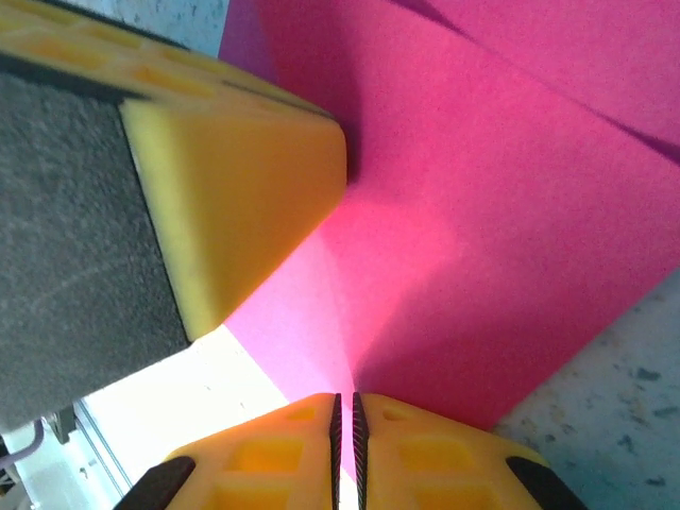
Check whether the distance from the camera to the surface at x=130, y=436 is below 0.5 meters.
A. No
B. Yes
B. Yes

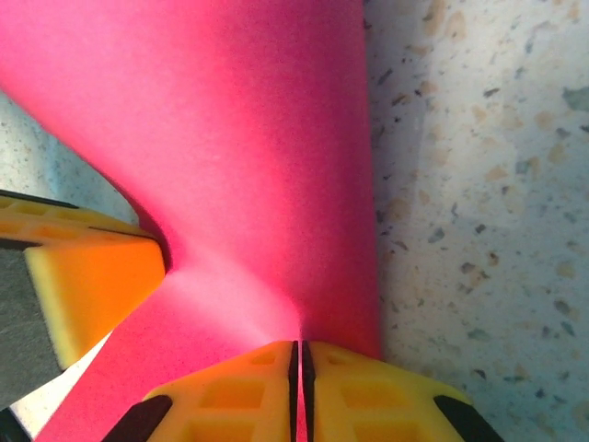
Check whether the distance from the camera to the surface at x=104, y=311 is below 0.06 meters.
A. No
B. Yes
A. No

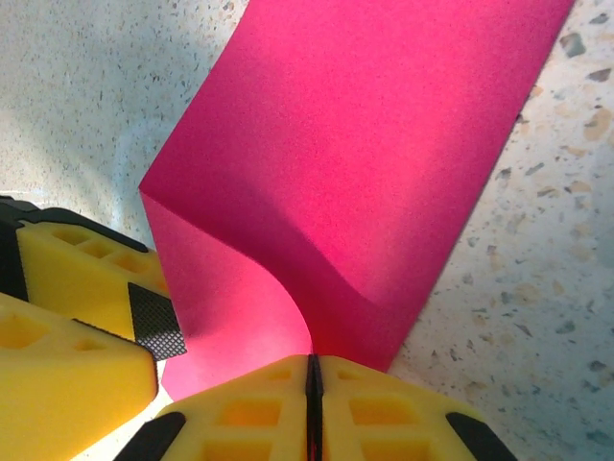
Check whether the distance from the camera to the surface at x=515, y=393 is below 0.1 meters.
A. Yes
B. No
A. Yes

